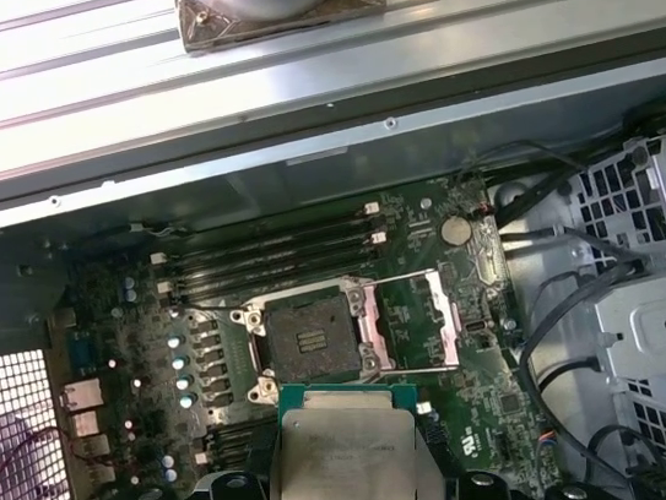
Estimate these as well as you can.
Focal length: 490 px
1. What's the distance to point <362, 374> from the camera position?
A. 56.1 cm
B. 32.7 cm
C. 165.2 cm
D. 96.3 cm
B
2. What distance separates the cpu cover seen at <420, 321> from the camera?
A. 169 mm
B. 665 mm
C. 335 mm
C
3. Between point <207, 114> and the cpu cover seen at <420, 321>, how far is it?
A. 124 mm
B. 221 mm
B
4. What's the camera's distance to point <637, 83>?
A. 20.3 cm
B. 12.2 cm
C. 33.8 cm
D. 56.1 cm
A
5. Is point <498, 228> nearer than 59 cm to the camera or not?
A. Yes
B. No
A
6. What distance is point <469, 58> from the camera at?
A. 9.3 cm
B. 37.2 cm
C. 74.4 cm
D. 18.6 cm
B
